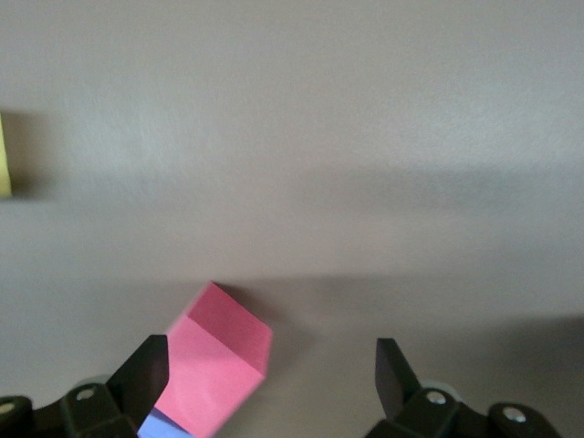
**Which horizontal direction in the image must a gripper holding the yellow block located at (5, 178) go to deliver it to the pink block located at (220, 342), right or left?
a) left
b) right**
b

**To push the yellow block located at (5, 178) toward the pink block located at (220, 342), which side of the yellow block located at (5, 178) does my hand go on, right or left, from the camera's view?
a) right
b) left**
b

